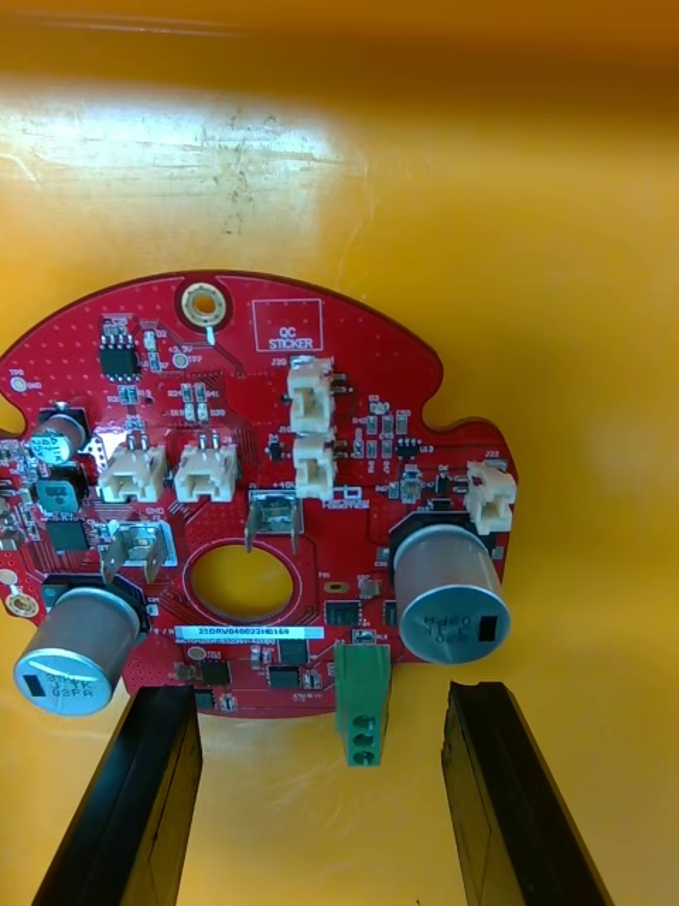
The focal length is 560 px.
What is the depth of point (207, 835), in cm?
12.9
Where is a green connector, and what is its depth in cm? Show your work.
Location: (362, 701)
Edges: (362, 641), (362, 766)
Span in the image = 766 - 641 = 125 px
Physical span: about 2.2 cm
Distance = focal length * physical span / span in the image = 560 * 2.2 / 125 = 9.9 cm
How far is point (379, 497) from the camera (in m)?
0.09
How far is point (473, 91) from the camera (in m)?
0.08
